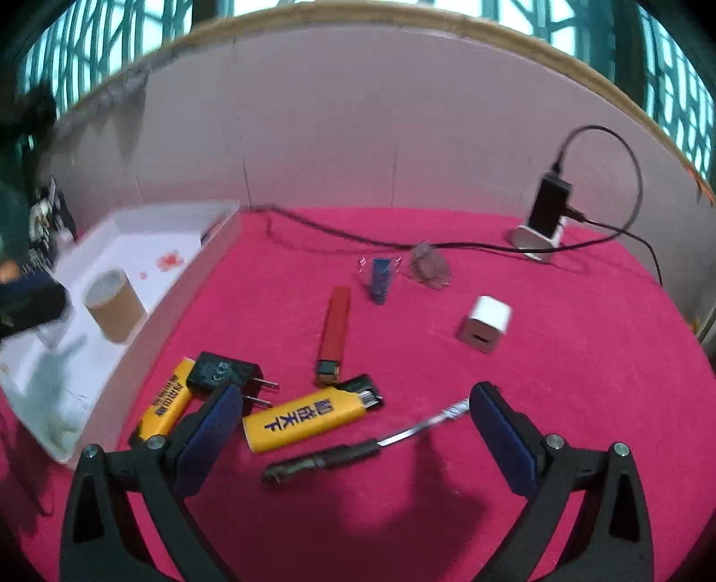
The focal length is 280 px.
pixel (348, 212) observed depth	34 cm.
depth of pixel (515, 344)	19 cm.
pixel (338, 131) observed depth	29 cm.
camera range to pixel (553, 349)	18 cm.
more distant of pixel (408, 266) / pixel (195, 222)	Pixel (195, 222).
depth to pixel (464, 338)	19 cm.
